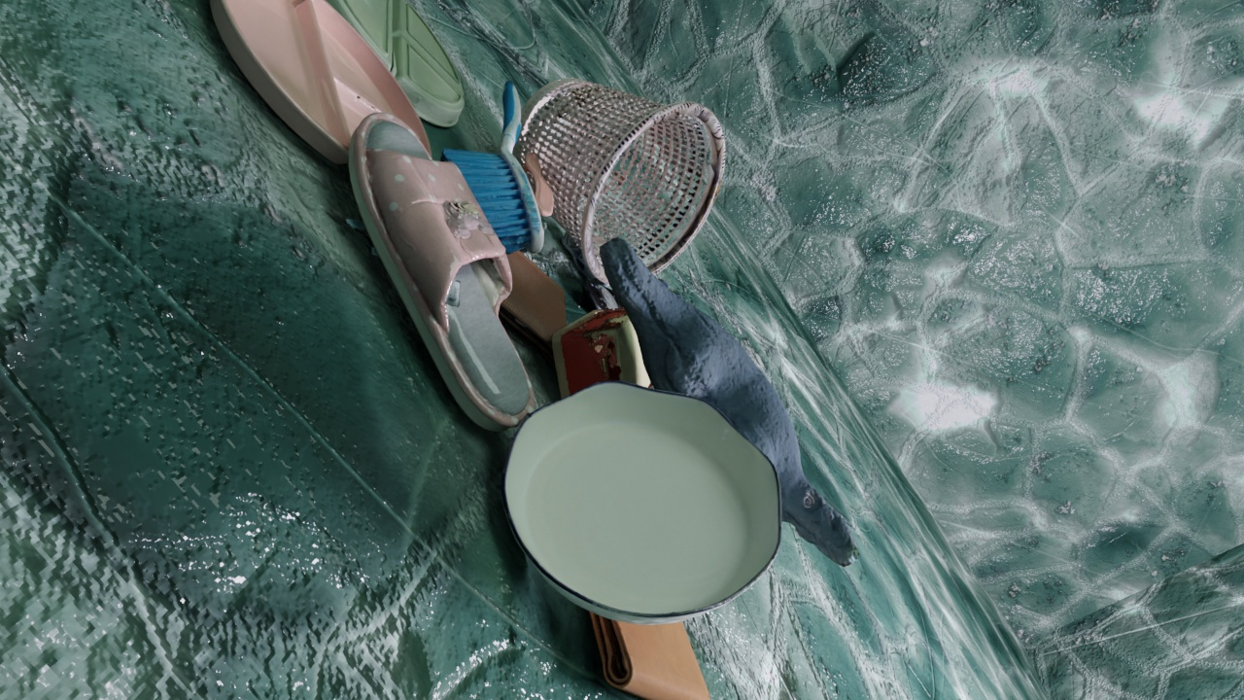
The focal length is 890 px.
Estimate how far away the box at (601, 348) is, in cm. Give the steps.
Opposite edges: (554, 360), (639, 346)
Physical size: about 8.5 cm
Apparent size = sqrt((639 - 554)^2 + (360 - 346)^2) = 86 px
Depth = focal length * physical size / apparent size = 890 * 8.5 / 86 = 88.0 cm
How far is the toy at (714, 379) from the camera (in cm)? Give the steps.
Opposite edges: (608, 279), (849, 528)
Physical size: about 31.4 cm
Apparent size = sqrt((849 - 608)^2 + (528 - 279)^2) = 347 px
Depth = focal length * physical size / apparent size = 890 * 31.4 / 347 = 80.5 cm
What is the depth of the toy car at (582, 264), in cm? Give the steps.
Opposite edges: (561, 237), (609, 288)
Physical size: about 8.8 cm
Apparent size = sqrt((609 - 561)^2 + (288 - 237)^2) = 70 px
Depth = focal length * physical size / apparent size = 890 * 8.8 / 70 = 111.9 cm
